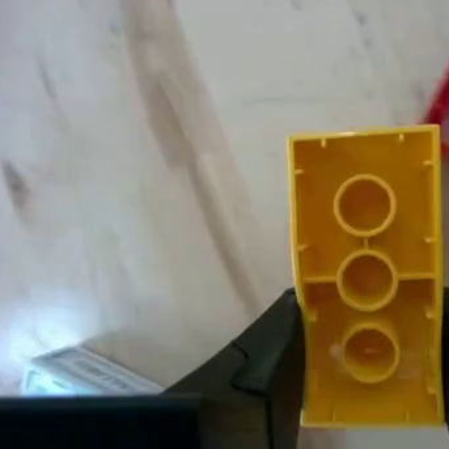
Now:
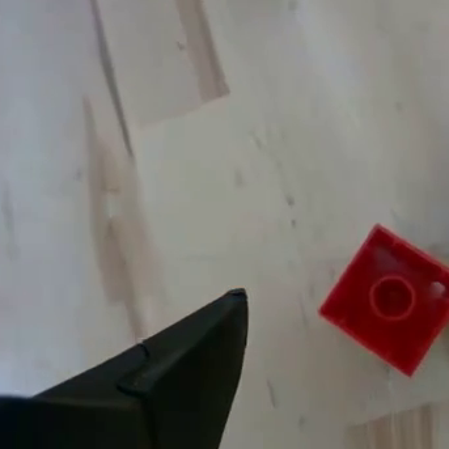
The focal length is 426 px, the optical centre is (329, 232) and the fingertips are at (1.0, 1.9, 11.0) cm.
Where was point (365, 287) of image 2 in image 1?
out of view
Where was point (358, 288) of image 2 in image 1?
out of view
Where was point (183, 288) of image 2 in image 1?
[250, 138]
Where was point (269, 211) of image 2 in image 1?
[336, 34]
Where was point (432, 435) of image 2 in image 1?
out of view
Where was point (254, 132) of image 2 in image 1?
out of view
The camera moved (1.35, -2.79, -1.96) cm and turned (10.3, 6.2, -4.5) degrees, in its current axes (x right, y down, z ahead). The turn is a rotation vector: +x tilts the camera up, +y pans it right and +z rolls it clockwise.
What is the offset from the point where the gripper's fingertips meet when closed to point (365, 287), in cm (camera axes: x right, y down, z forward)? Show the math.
Match in image 1: out of view, so can't triangulate
Depth ≈ 12.6 cm
Right of the camera = (x - centre x) × depth / focal length = (365 - 329) × 12.6 / 426 = 1.1 cm
Down from the camera = (y - centre y) × depth / focal length = (287 - 232) × 12.6 / 426 = 1.6 cm
From the fingertips = (right, down, depth) - fingertips = (1.1, 1.6, 12.6) - (1.0, 1.9, 11.0) = (0.1, -0.3, 1.6) cm
Would closing now pinch that exact spot? no
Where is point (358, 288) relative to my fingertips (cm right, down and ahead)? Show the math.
Match in image 1: out of view, so can't triangulate
Depth ≈ 12.6 cm
Right of the camera = (x - centre x) × depth / focal length = (358 - 329) × 12.6 / 426 = 0.9 cm
Down from the camera = (y - centre y) × depth / focal length = (288 - 232) × 12.6 / 426 = 1.7 cm
From the fingertips = (right, down, depth) - fingertips = (0.9, 1.7, 12.6) - (1.0, 1.9, 11.0) = (-0.1, -0.2, 1.6) cm
Would closing now pinch that exact spot? no
